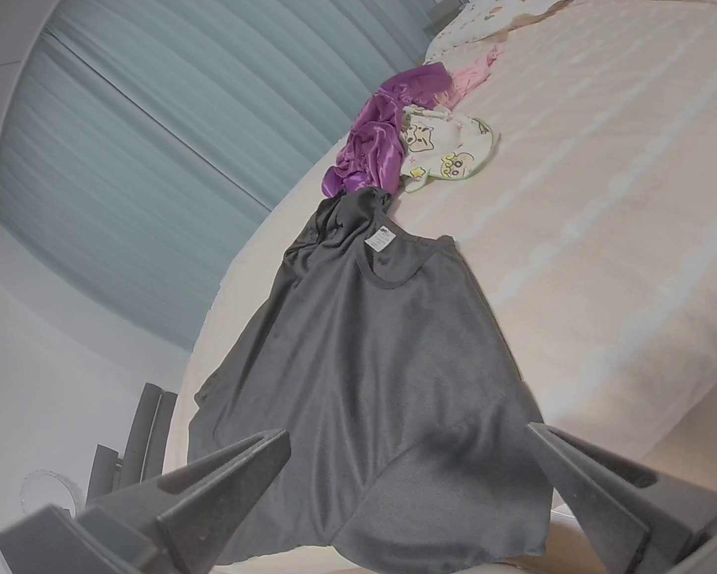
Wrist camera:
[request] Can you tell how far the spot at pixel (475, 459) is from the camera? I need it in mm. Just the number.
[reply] 108
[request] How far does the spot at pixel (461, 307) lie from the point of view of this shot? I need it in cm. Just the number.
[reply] 16.9
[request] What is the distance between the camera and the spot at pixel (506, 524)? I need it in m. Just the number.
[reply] 0.084
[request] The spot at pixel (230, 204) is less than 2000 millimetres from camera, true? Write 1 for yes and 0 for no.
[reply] 1
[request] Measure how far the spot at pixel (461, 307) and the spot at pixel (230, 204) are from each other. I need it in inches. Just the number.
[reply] 71.9
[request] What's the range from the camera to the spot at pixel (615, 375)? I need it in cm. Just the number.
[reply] 8.6
